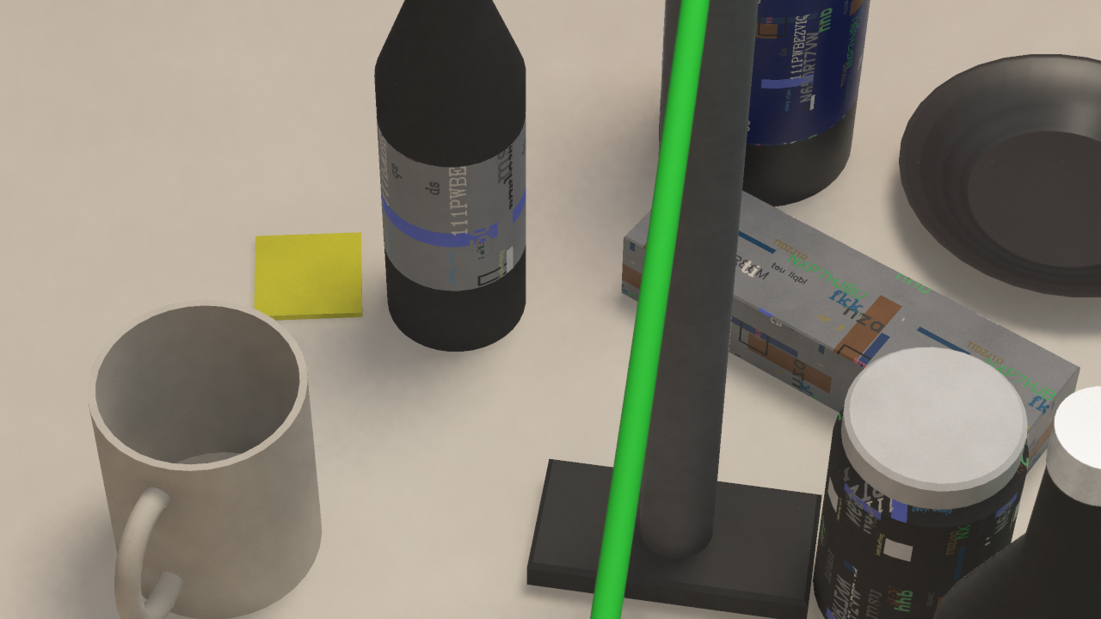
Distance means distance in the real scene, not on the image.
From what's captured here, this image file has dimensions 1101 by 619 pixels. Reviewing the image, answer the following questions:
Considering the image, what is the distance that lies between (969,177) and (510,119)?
25.5 centimetres

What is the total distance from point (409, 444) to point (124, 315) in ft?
0.47

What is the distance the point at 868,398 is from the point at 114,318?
0.35 meters

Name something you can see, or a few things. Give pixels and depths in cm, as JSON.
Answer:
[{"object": "jar", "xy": [918, 483], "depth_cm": 101.5}]

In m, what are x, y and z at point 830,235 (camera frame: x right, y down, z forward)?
(0.124, -0.032, 1.246)

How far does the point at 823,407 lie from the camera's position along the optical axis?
1.18 m

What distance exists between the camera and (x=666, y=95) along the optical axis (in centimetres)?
93.0

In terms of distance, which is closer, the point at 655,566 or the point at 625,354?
the point at 655,566

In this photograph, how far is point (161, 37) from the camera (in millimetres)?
1325

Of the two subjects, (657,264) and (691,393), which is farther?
(691,393)

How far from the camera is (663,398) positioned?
104.2 centimetres

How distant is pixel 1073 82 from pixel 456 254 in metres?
0.32

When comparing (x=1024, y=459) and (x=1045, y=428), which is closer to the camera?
(x=1024, y=459)

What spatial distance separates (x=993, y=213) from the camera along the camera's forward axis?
1.25 m

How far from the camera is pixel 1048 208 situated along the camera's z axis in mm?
1252

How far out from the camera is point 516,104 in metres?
1.11

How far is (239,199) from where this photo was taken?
1258mm

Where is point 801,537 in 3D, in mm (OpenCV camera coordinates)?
(100, 91, 1122)
